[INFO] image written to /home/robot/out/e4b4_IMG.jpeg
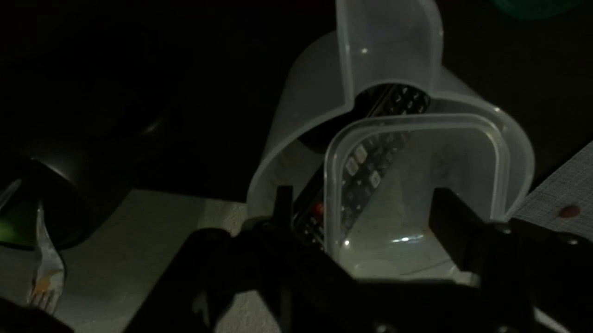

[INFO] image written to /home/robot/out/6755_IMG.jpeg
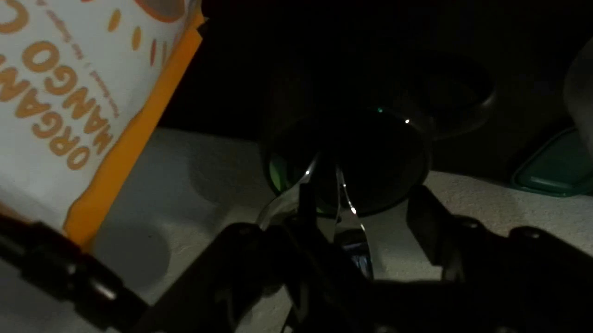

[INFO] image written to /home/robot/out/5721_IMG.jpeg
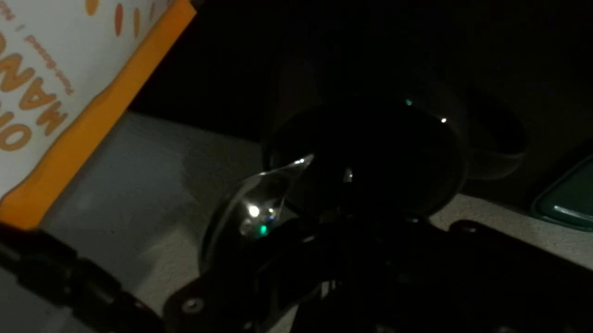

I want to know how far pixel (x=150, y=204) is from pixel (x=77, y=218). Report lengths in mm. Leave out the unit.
42
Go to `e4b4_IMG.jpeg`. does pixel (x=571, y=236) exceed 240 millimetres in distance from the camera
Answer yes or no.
No
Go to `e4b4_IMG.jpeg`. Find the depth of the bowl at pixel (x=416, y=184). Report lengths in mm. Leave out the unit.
211
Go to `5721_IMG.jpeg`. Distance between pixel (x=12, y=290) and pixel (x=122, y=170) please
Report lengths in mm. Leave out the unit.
91
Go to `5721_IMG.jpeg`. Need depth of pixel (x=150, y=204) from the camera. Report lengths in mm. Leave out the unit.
226
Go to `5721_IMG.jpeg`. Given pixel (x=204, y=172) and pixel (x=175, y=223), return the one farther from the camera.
pixel (x=204, y=172)
